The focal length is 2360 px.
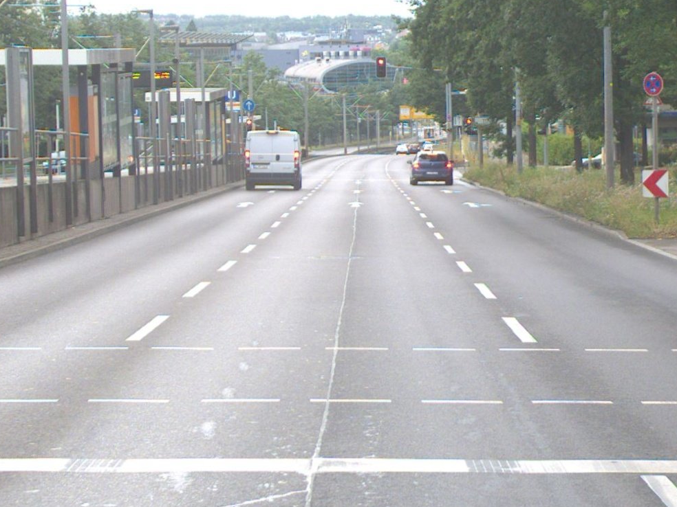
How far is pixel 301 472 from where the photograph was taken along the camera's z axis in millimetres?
11612

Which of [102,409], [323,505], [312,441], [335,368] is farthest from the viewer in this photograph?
[335,368]

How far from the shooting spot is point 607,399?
15.2 metres

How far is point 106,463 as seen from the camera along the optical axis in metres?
12.0

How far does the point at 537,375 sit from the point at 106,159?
31063 mm

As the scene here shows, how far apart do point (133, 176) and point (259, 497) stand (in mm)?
42126

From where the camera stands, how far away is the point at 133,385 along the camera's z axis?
1601 cm

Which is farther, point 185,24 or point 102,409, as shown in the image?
point 185,24

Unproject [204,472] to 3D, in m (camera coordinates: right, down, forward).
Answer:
(-0.66, 1.06, 11.57)

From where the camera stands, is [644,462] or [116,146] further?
[116,146]

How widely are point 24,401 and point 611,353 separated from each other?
564 cm

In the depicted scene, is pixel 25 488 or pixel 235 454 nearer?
pixel 25 488

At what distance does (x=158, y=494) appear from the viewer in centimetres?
1084

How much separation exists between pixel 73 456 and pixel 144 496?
1608 millimetres

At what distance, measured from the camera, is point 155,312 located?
23.4 metres

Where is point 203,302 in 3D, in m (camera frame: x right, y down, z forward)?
(-1.40, 0.51, 24.56)

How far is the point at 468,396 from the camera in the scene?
617 inches

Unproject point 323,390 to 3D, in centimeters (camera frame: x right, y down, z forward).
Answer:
(-10, 91, 1567)

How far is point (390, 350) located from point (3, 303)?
6.47 meters

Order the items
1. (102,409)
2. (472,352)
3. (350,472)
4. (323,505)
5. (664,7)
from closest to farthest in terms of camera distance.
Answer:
(323,505), (350,472), (102,409), (472,352), (664,7)

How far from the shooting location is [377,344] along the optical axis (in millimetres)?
19229

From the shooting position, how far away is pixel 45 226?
38710 millimetres

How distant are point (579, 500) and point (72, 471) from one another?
2.56 m
